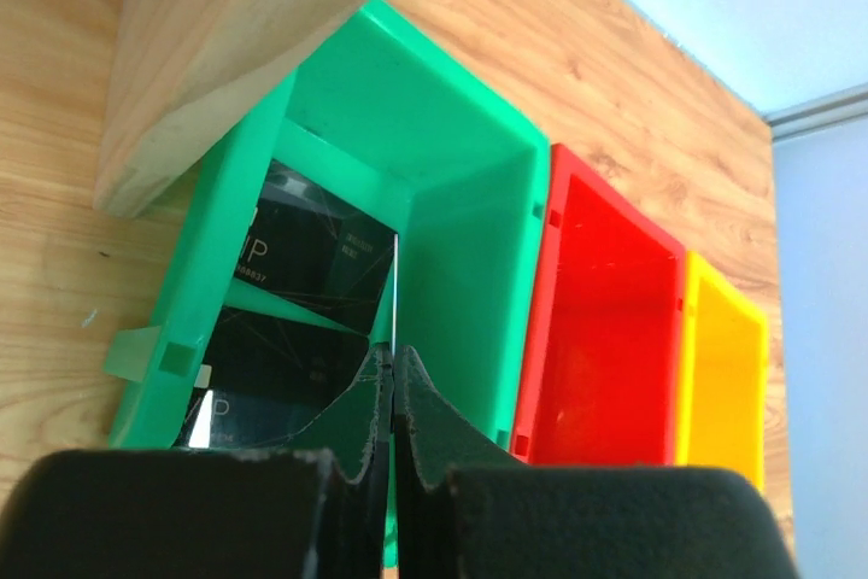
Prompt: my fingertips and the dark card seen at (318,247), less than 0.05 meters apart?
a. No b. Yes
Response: a. No

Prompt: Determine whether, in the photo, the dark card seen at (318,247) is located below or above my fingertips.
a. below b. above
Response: b. above

